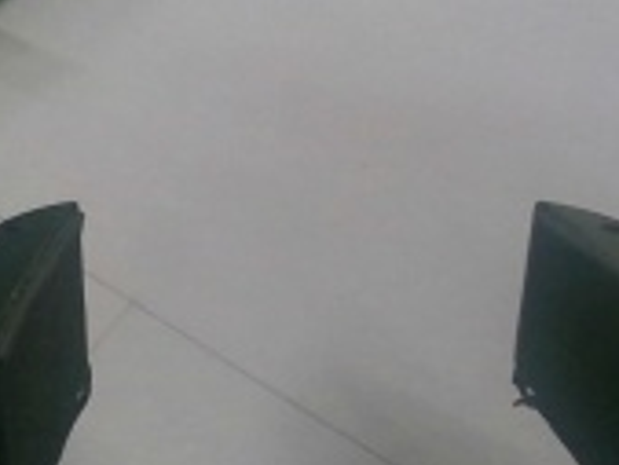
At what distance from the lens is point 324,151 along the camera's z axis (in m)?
0.169

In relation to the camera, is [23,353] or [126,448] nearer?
[23,353]

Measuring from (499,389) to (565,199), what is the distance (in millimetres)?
43

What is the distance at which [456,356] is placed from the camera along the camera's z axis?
5.63 inches

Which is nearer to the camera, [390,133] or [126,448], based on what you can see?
[126,448]

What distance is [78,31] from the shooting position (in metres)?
0.192

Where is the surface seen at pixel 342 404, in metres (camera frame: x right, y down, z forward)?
(0.005, 0.030, 0.138)

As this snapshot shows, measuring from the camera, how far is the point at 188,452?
134 mm

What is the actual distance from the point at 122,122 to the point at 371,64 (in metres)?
0.058

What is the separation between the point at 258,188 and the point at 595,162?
0.223 feet

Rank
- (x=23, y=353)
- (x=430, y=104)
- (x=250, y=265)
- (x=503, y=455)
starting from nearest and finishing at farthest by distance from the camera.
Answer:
(x=23, y=353), (x=503, y=455), (x=250, y=265), (x=430, y=104)

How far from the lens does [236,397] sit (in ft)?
0.457

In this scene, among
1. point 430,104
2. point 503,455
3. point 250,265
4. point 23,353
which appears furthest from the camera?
point 430,104

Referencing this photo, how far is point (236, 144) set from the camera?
6.74 inches

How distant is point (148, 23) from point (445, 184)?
3.31 inches

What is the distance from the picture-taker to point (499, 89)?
0.178 m

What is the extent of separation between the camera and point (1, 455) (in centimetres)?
6.7

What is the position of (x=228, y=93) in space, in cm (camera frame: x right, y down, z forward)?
(-1.9, -3.2, 17.9)

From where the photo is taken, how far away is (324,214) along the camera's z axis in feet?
0.527

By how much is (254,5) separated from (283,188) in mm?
57

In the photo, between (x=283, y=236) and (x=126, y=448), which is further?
(x=283, y=236)

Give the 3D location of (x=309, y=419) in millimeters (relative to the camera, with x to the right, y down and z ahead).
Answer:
(0, 32, 137)
